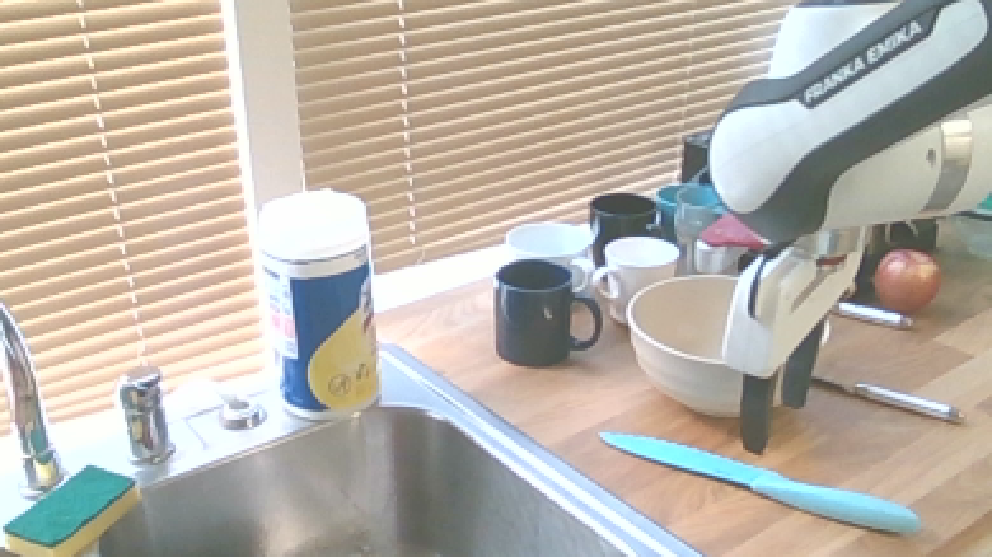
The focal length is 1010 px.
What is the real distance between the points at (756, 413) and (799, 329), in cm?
7.6
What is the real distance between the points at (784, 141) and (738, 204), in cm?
5.4
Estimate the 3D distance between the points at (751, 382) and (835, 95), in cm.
29.6
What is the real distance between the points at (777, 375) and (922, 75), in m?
0.328
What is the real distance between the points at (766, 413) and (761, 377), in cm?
3.4
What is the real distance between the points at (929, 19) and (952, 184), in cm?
16.2
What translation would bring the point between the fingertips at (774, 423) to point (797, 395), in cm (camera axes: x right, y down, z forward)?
2.8, -2.0, 2.2
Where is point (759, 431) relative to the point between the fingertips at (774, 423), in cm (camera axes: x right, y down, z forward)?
-3.1, -0.1, -4.6
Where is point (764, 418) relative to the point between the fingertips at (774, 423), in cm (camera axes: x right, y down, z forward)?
-3.1, -1.3, -5.6
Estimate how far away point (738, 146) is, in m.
0.607
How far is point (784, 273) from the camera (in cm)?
70.6
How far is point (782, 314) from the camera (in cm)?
70.8
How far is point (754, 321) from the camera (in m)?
0.709
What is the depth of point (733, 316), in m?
0.718
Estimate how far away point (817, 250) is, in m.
0.723
